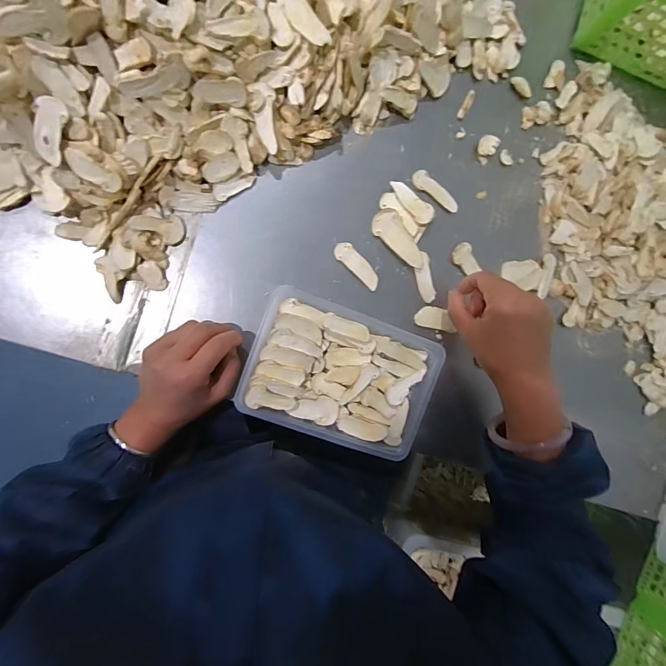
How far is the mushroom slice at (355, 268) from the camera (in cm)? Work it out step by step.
Edges: (336, 245), (377, 286)
True size ≈ 6.7 cm
Size in pixels = √((377 − 336)² + (286 − 245)²) = 58 px
Focal length ≈ 360 px
Distance = focal length × true size / size in pixels = 360 × 6.7 / 58 = 41.6 cm
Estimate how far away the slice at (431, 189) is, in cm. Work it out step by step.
Edges: (414, 172), (456, 212)
True size ≈ 6.9 cm
Size in pixels = √((456 − 414)² + (212 − 172)²) = 58 px
Distance = focal length × true size / size in pixels = 360 × 6.9 / 58 = 42.8 cm
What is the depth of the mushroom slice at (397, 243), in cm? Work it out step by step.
Edges: (374, 215), (424, 259)
True size ≈ 7.6 cm
Size in pixels = √((424 − 374)² + (259 − 215)²) = 67 px
Distance = focal length × true size / size in pixels = 360 × 7.6 / 67 = 40.8 cm
